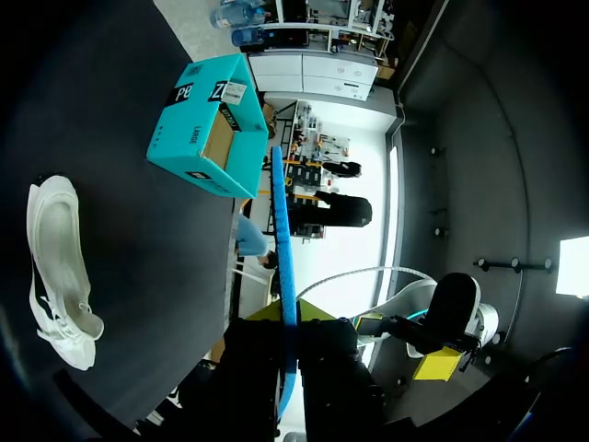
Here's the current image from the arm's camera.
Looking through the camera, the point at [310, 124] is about 3.207 meters away.
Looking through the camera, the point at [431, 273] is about 2.574 meters away.
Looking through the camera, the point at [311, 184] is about 2.809 meters away.
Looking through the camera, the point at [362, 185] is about 3.280 meters away.
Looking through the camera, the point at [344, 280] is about 3.094 meters away.
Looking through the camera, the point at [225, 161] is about 0.698 meters away.
